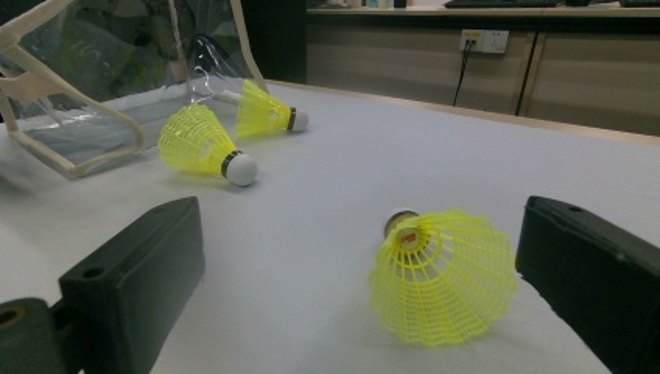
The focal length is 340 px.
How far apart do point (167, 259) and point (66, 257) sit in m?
0.20

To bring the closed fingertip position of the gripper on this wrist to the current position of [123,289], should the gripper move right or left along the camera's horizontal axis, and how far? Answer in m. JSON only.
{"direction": "left", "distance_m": 0.042}

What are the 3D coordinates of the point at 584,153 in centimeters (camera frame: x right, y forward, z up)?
(24.5, 32.0, 3.2)

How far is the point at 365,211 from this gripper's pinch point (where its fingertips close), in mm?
138

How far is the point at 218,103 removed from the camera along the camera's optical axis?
494 millimetres

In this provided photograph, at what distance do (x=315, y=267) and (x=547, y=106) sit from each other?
1.42 metres

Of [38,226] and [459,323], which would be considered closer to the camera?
[459,323]

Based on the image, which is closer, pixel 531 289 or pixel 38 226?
pixel 531 289

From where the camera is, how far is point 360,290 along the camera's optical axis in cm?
18.2

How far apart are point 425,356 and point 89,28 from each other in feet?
1.12

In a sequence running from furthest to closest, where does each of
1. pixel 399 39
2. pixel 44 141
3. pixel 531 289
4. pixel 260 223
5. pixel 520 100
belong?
pixel 399 39, pixel 520 100, pixel 44 141, pixel 260 223, pixel 531 289

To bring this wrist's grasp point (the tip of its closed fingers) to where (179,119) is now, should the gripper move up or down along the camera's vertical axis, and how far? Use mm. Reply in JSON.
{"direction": "up", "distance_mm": 65}

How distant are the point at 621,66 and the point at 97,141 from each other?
1.48 metres

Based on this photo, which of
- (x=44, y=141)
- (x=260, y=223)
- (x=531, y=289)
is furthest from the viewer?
(x=44, y=141)

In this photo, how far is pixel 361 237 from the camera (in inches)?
8.71

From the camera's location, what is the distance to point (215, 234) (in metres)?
0.23

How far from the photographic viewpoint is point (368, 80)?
163.6cm

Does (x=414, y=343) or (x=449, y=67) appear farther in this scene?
(x=449, y=67)

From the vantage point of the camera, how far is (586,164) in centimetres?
30.1

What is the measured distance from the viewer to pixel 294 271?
0.643 feet

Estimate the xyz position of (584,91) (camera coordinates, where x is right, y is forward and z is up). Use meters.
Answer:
(0.916, 1.199, 0.345)

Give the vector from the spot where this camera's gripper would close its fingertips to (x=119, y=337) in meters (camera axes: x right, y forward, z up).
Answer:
(-0.043, -0.058, -0.016)

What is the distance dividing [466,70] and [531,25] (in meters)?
0.27

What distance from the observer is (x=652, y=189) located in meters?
0.26

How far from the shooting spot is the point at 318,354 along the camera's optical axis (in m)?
0.15

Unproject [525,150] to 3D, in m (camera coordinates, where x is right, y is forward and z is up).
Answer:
(0.194, 0.332, 0.037)

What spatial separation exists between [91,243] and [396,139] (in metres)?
0.29
